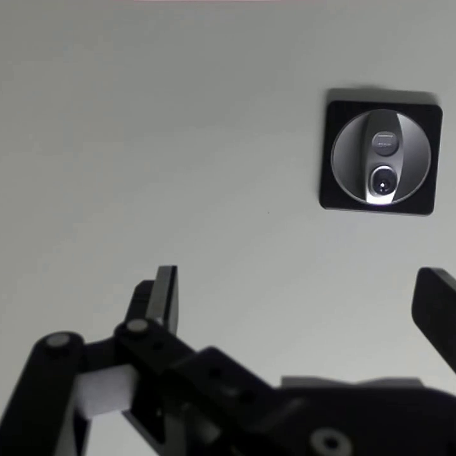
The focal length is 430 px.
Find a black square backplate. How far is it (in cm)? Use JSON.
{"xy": [342, 109], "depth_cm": 34.0}
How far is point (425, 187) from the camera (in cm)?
33.4
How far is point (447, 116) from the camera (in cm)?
33.4
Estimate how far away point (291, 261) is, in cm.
35.1
